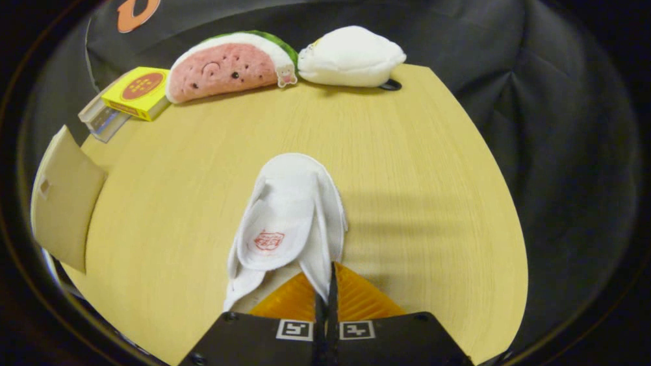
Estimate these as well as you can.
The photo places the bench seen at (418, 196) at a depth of 21.6 centimetres.
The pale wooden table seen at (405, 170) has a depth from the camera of 23.9 centimetres.
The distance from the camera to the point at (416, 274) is 16.2 centimetres.
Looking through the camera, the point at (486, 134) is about 56.0 centimetres away.
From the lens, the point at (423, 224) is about 19.5 centimetres away.
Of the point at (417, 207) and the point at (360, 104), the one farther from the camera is the point at (360, 104).
